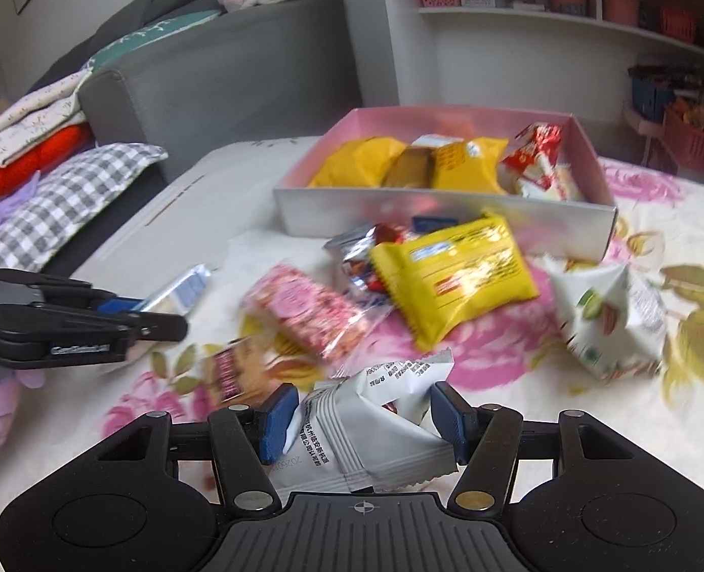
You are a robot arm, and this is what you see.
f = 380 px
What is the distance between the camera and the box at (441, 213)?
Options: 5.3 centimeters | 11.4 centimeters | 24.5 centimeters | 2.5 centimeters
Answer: 24.5 centimeters
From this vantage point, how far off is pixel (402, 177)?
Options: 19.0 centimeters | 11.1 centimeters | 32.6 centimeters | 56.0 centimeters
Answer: 32.6 centimeters
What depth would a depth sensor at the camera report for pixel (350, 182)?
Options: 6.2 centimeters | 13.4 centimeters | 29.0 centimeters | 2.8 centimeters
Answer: 29.0 centimeters
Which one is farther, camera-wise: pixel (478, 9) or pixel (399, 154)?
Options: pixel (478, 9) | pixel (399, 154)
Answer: pixel (478, 9)
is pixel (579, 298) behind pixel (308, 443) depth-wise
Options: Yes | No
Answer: Yes
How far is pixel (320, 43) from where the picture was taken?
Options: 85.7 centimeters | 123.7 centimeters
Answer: 85.7 centimeters
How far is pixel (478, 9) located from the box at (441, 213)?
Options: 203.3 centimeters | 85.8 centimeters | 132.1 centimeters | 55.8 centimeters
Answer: 85.8 centimeters
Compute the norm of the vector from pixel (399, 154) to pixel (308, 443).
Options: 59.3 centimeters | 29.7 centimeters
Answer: 29.7 centimeters
